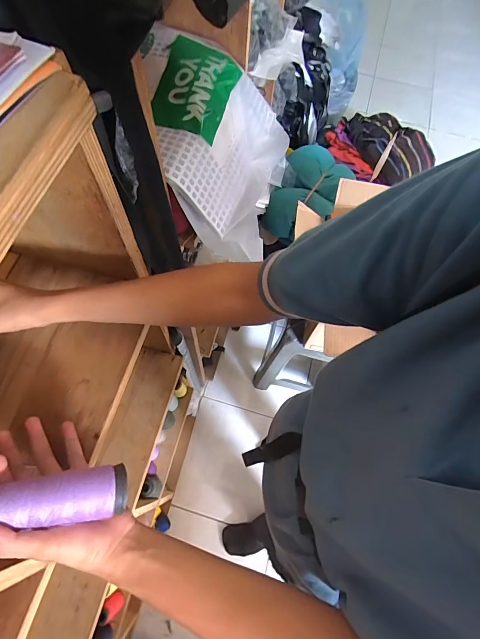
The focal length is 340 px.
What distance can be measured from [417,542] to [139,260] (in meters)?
0.409

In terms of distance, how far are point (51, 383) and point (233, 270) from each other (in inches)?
10.47

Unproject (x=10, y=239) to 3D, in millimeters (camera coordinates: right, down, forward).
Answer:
(-132, -46, 198)

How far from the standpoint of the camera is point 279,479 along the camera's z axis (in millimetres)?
437

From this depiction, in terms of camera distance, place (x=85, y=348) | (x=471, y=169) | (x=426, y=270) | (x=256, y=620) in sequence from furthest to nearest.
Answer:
(x=85, y=348), (x=256, y=620), (x=426, y=270), (x=471, y=169)

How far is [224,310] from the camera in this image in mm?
382

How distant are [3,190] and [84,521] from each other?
0.889 ft

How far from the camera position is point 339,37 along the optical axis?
192.7cm

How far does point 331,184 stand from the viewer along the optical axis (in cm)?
127.3

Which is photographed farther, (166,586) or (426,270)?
(166,586)

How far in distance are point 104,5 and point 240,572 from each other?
479 millimetres

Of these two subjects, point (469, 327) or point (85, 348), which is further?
point (85, 348)

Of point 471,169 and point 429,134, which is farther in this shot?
point 429,134

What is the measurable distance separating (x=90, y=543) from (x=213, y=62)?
2.176 ft

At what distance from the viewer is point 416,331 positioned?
8.78 inches

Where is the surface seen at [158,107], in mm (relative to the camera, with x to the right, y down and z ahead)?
(-123, -319, 518)

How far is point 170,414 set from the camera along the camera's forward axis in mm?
1002

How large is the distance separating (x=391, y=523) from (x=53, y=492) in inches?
10.57

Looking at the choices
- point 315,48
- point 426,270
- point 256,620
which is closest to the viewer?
point 426,270

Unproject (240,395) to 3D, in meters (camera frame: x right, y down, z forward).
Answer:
(0.003, 0.316, 1.430)

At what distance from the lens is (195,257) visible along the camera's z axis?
0.886 meters

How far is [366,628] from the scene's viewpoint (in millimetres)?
266

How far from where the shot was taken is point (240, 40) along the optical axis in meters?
0.578
